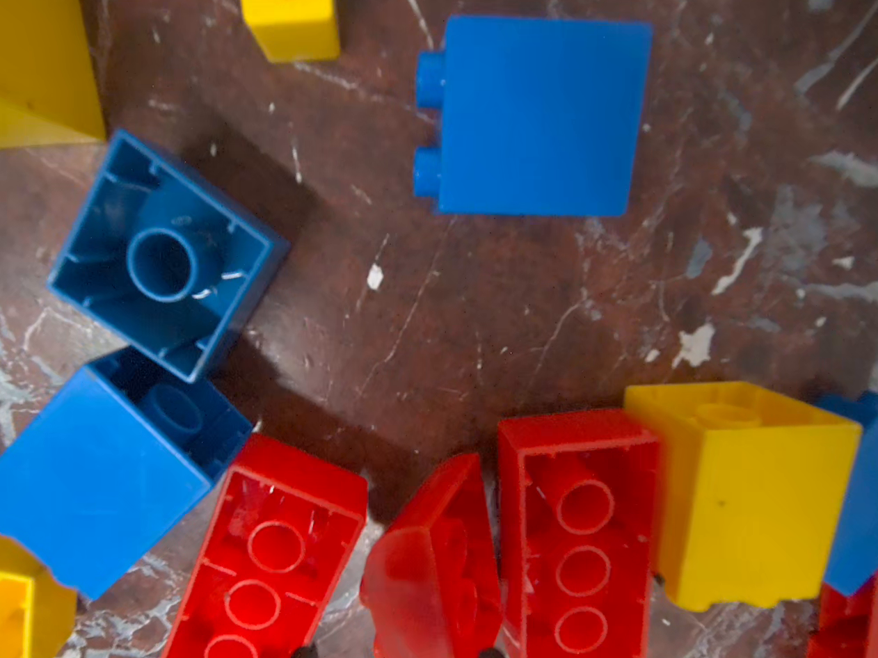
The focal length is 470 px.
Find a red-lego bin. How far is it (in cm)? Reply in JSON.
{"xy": [289, 517], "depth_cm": 10.8}
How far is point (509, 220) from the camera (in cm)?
11.0
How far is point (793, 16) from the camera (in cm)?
10.0
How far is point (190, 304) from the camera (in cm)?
10.7
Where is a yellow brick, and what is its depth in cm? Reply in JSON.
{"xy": [289, 12], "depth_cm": 8.1}
